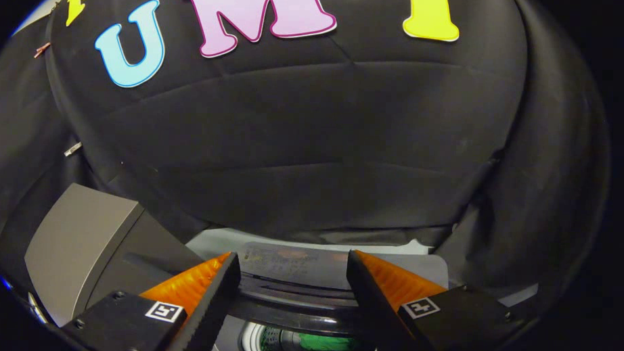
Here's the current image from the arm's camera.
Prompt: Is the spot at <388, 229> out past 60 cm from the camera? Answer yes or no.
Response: Yes

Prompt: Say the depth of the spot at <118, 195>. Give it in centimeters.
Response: 84.6 cm

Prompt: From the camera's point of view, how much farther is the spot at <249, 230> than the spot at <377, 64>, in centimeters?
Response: 57.1 cm

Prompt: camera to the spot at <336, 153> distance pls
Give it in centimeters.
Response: 64.8 cm

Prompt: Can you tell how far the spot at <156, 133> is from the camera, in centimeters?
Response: 63.4 cm

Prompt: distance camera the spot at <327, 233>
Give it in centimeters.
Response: 97.6 cm

